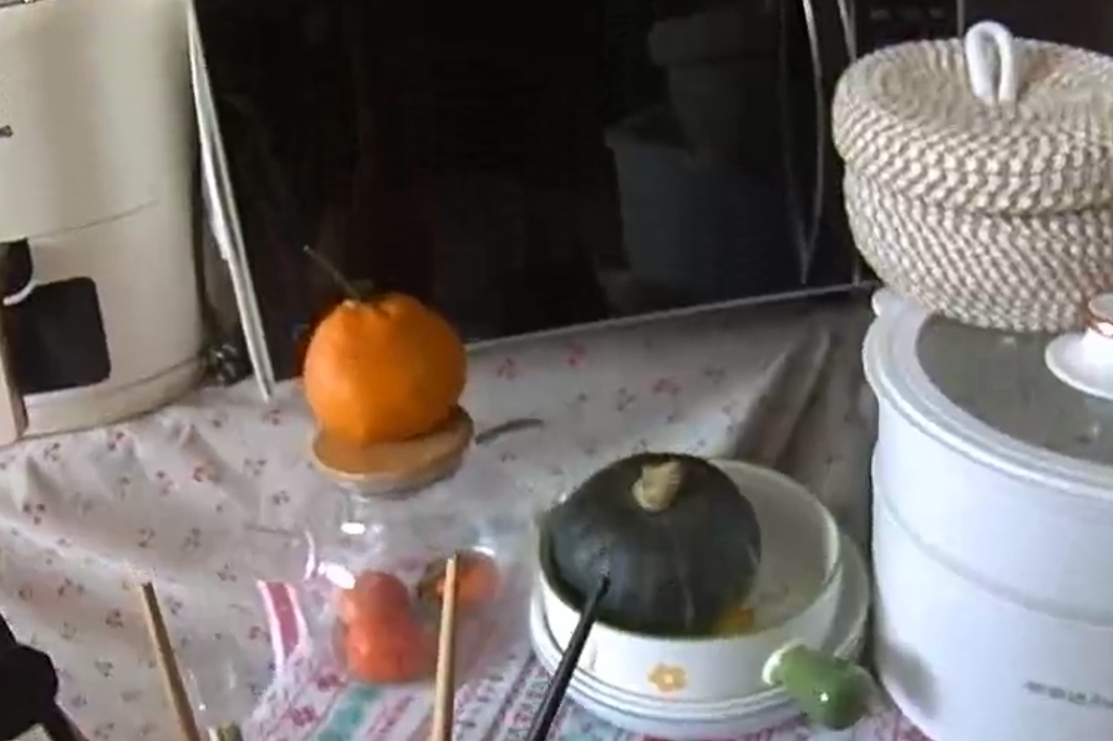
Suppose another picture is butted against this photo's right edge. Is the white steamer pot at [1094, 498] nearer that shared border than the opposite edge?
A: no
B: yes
B
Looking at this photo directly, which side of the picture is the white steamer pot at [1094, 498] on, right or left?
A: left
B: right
B
